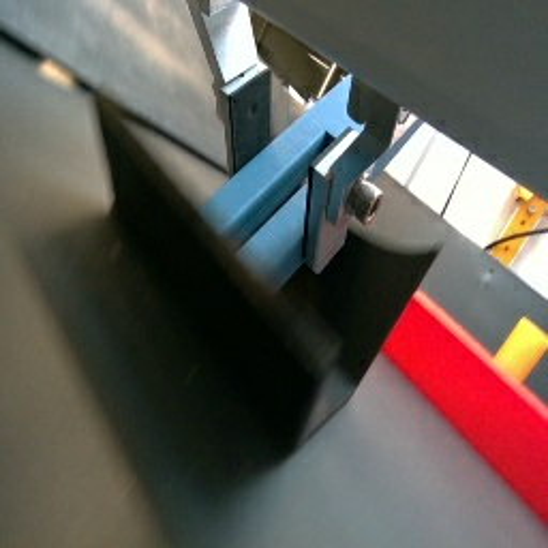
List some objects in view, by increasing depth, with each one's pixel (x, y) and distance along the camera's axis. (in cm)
red bar: [506, 422], 25.9 cm
yellow block: [525, 343], 38.9 cm
yellow metal bracket: [531, 208], 54.6 cm

